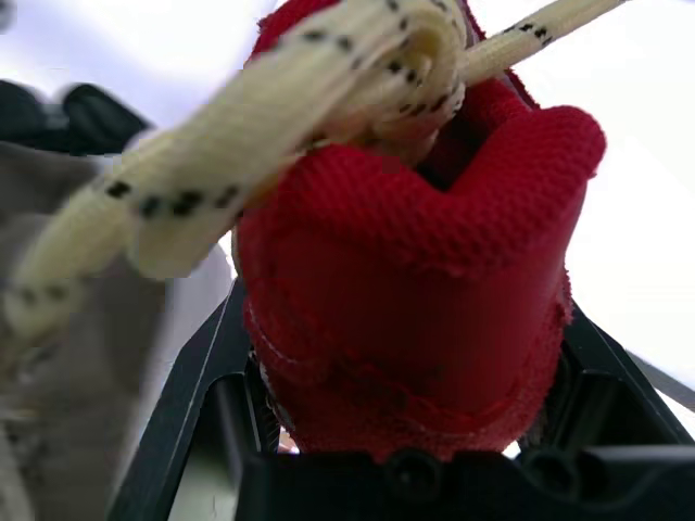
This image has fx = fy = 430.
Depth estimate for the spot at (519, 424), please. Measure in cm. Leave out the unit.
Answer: 6.7
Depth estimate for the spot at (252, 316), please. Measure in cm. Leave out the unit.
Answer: 6.3
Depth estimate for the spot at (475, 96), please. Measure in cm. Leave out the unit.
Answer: 6.3
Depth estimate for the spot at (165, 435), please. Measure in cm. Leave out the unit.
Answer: 6.0
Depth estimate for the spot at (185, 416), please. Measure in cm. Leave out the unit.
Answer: 6.2
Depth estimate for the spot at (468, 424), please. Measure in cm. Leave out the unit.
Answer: 6.4
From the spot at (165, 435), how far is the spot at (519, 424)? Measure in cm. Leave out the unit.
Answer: 5.4
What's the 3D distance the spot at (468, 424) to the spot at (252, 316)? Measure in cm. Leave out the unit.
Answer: 3.6
